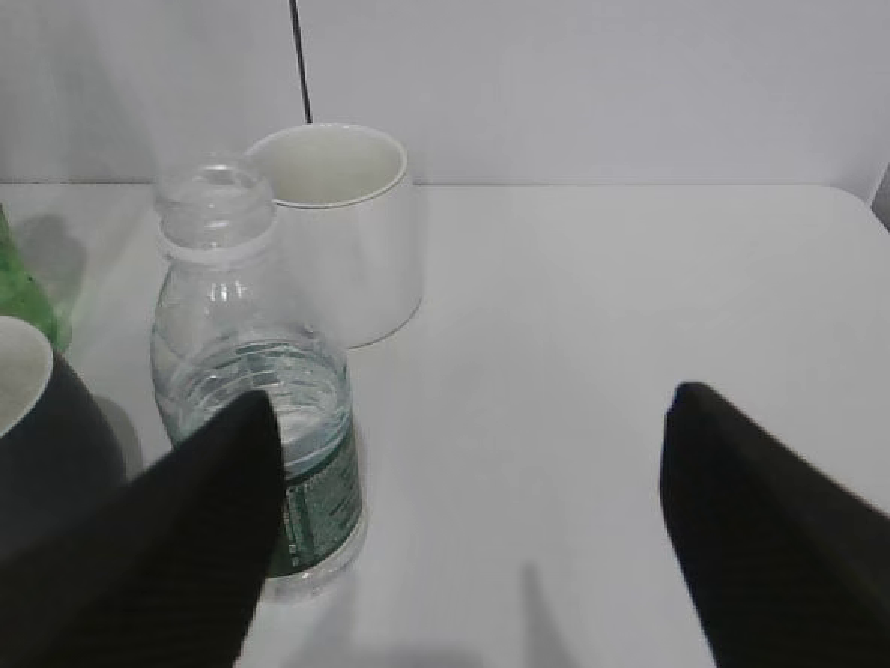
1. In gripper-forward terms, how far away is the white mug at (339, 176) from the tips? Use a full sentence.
Measured along the approach axis, the fingertips are short of the white mug at (339, 176) by 291 millimeters.
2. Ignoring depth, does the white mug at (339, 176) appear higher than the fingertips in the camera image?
Yes.
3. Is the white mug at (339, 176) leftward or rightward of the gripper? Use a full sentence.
From the hand's current position, the white mug at (339, 176) is to the left.
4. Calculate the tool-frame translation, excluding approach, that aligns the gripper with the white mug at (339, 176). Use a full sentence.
The in-plane displacement from the gripper axis to the white mug at (339, 176) amounts to 69 millimeters left and 35 millimeters down.
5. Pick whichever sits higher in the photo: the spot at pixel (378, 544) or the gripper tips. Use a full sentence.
In the photo, the gripper tips appear higher than the spot at pixel (378, 544).
